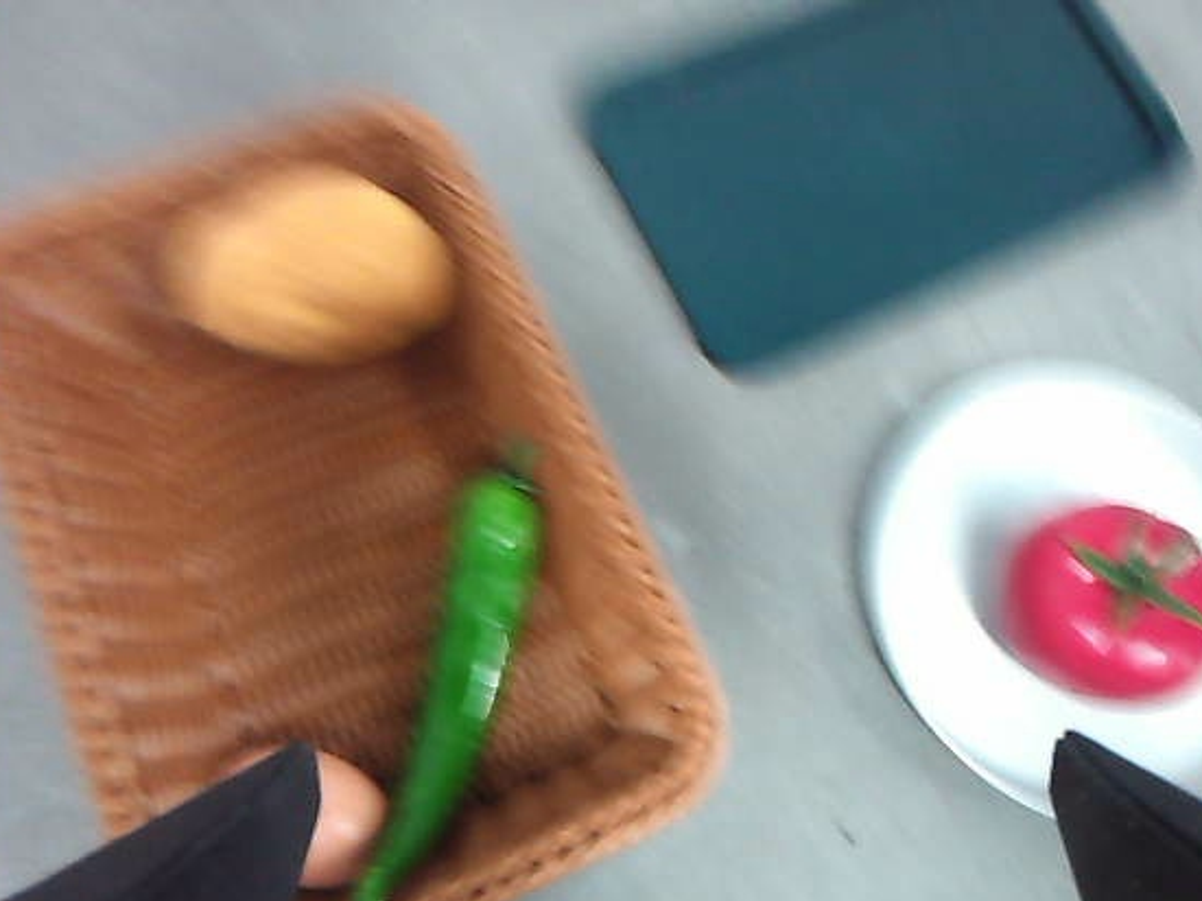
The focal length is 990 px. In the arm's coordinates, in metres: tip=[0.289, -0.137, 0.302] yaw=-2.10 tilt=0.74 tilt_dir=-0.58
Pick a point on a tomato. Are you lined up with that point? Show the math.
Tomato: pixel (1113, 595)
Spot straight below the gripper: (660, 877)
Gap right in the image ≈ 0.163 m
Gap up in the image ≈ 0.093 m
Image right, in the arm's axes = (cos(yaw), sin(yaw)) = (cos(-2.10), sin(-2.10)) = (-0.505, -0.863)
Image up, in the arm's axes = (-sin(yaw), cos(yaw)) = (0.863, -0.505)
Move = gap right · image right + gap up · image up = 0.163 · (-0.505, -0.863) + 0.093 · (0.863, -0.505) = (-0.002, -0.188) m
New position = tip + move = (0.289, -0.137) + (-0.002, -0.188) = (0.287, -0.325) m
Distance to move = √((-0.002)² + (-0.188)²) = 0.188 m
Lined up (within 0.02 m)? 0.188 ≥ 0.02, so no
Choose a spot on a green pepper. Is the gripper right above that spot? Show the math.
Green pepper: pixel (501, 515)
Spot straight below the gripper: (660, 877)
Gap right in the image ≈ -0.062 m
Gap up in the image ≈ 0.126 m
Image right, in the arm's axes = (cos(yaw), sin(yaw)) = (cos(-2.10), sin(-2.10)) = (-0.505, -0.863)
Image up, in the arm's axes = (-sin(yaw), cos(yaw)) = (0.863, -0.505)
Move = gap right · image right + gap up · image up = -0.062 · (-0.505, -0.863) + 0.126 · (0.863, -0.505) = (0.140, -0.010) m
New position = tip + move = (0.289, -0.137) + (0.140, -0.010) = (0.429, -0.147) m
Distance to move = √(0.140² + (-0.010)²) = 0.140 m
Lined up (within 0.02 m)? 0.140 ≥ 0.02, so no
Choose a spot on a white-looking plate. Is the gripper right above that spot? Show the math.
White-looking plate: pixel (1019, 442)
Spot straight below the gripper: (660, 877)
Gap right in the image ≈ 0.159 m
Gap up in the image ≈ 0.182 m
Image right, in the arm's axes = (cos(yaw), sin(yaw)) = (cos(-2.10), sin(-2.10)) = (-0.505, -0.863)
Image up, in the arm's axes = (-sin(yaw), cos(yaw)) = (0.863, -0.505)
Move = gap right · image right + gap up · image up = 0.159 · (-0.505, -0.863) + 0.182 · (0.863, -0.505) = (0.077, -0.229) m
New position = tip + move = (0.289, -0.137) + (0.077, -0.229) = (0.366, -0.366) m
Distance to move = √(0.077² + (-0.229)²) = 0.242 m
Lined up (within 0.02 m)? 0.242 ≥ 0.02, so no
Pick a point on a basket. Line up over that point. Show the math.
Basket: pixel (232, 515)
Spot straight below the gripper: (660, 877)
Gap right in the image ≈ -0.174 m
Gap up in the image ≈ 0.137 m
Image right, in the arm's axes = (cos(yaw), sin(yaw)) = (cos(-2.10), sin(-2.10)) = (-0.505, -0.863)
Image up, in the arm's axes = (-sin(yaw), cos(yaw)) = (0.863, -0.505)
Move = gap right · image right + gap up · image up = -0.174 · (-0.505, -0.863) + 0.137 · (0.863, -0.505) = (0.206, 0.081) m
New position = tip + move = (0.289, -0.137) + (0.206, 0.081) = (0.495, -0.056) m
Distance to move = √(0.206² + 0.081²) = 0.221 m
Lined up before moving (within 0.02 m)? 0.221 ≥ 0.02, so no
